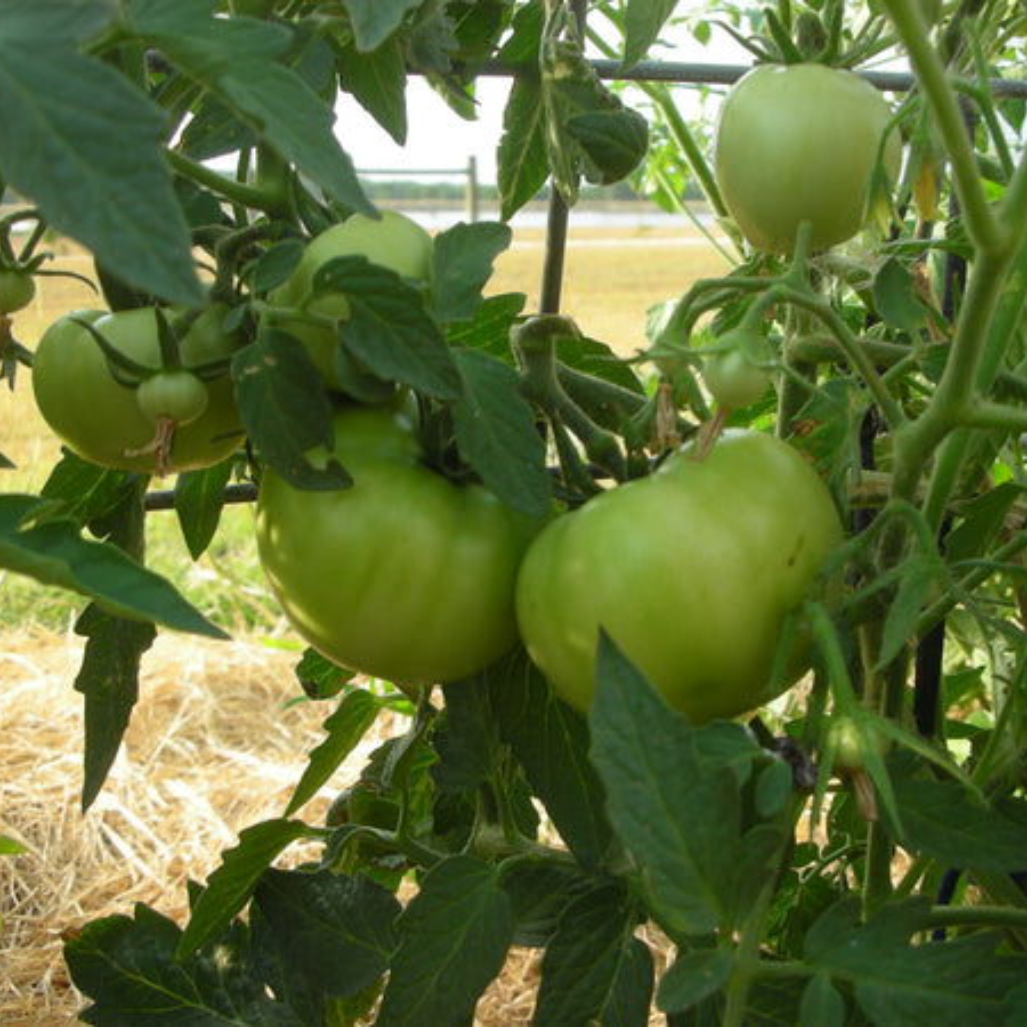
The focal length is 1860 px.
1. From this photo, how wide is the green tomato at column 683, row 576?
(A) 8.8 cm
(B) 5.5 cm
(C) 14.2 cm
A
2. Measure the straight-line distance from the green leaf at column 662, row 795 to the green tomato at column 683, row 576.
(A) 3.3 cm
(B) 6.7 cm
B
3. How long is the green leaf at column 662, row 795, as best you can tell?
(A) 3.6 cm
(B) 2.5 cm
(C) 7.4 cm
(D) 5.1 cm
C
